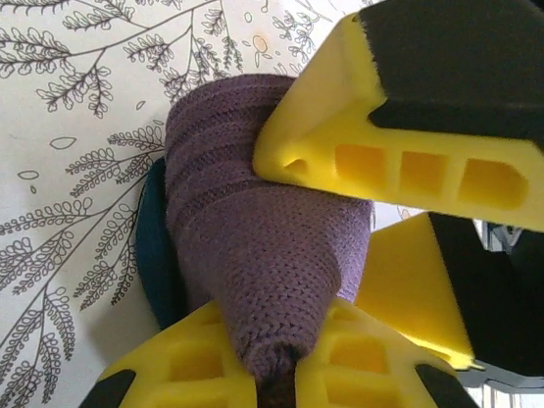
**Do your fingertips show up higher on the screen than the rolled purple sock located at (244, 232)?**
no

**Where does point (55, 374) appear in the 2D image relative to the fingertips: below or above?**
below

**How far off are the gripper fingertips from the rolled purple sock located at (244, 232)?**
approximately 3 cm

